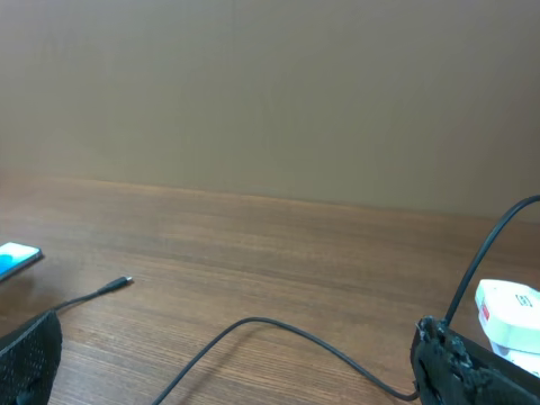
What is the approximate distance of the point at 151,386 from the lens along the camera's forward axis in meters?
0.29

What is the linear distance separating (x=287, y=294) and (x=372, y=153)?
0.30 meters

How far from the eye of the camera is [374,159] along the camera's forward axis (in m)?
0.60

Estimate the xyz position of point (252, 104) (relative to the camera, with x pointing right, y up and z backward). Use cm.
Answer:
(-3.0, 16.5, -61.2)

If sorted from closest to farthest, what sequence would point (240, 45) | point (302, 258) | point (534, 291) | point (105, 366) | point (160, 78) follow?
point (105, 366)
point (534, 291)
point (302, 258)
point (240, 45)
point (160, 78)

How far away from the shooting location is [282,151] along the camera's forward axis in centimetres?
63.3

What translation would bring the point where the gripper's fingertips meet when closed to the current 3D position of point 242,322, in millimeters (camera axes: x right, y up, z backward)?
(-19, -86, -273)

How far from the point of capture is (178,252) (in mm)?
484

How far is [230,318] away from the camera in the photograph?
0.37 m

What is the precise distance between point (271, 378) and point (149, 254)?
9.86 inches

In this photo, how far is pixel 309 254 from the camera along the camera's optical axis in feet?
1.60

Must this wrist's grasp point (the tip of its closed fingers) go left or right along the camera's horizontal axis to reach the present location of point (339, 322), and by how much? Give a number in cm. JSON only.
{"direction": "right", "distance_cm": 7.7}

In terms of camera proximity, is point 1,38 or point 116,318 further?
point 1,38

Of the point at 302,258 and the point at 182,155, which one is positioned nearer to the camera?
the point at 302,258

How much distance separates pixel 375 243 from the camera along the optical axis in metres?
0.52

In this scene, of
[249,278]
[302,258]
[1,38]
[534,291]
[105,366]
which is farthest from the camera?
[1,38]

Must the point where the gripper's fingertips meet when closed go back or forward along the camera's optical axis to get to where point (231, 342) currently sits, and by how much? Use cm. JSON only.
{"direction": "forward", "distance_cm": 24.8}

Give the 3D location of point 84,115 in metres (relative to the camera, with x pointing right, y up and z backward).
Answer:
(-0.370, 0.175, -0.697)

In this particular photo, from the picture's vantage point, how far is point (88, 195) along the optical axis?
668 millimetres

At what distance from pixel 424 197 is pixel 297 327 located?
358 millimetres

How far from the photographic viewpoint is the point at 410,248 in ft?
1.67

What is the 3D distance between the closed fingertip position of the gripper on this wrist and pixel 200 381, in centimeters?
24.3

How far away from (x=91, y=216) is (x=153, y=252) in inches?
7.06

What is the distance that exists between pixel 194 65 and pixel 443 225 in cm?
47.1

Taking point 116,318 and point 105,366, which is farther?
point 116,318

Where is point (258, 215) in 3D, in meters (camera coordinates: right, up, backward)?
(-0.020, -0.021, -0.594)

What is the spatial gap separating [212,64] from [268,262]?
34.7 cm
